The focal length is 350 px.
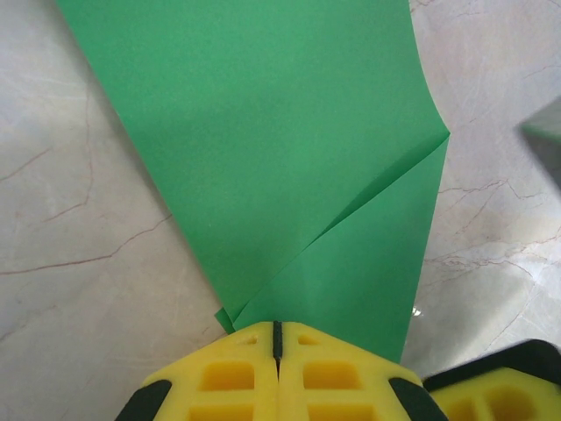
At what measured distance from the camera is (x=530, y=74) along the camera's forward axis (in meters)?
0.16

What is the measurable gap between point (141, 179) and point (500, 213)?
0.15m

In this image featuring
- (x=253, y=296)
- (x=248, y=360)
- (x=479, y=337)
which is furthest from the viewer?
(x=479, y=337)

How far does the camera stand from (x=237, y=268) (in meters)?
0.09

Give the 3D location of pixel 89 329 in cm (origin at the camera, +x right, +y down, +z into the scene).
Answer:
(-3.9, 2.5, 7.2)

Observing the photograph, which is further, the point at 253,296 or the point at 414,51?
the point at 414,51

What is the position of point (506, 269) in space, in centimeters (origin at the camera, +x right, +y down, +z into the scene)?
(10.8, 2.7, 16.0)

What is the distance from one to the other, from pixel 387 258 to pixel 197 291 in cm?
6.2

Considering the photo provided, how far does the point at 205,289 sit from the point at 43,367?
0.117ft

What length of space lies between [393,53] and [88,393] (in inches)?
4.84

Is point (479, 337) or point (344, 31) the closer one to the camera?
point (344, 31)

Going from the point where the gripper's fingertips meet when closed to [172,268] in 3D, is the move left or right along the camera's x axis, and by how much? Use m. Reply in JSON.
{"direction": "left", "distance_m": 0.025}

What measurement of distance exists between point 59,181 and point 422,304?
0.12 metres

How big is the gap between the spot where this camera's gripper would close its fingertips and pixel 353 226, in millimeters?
40

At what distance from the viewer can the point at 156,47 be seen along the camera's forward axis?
0.07 m

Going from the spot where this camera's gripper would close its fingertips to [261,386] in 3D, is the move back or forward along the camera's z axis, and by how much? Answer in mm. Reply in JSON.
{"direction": "back", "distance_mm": 32}

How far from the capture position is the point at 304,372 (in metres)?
0.07

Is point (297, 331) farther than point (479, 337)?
No

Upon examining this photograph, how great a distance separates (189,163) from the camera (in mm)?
79

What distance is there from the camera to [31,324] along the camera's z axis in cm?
6.6

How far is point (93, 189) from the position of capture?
7.0 cm

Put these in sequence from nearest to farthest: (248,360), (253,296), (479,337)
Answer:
(248,360)
(253,296)
(479,337)

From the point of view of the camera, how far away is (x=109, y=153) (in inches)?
2.79

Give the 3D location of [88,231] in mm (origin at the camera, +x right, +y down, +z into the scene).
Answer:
(-38, 4, 70)

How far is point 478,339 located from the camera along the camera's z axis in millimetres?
152

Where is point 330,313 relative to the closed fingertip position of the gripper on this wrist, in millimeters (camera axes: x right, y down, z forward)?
(15, -5, 9)
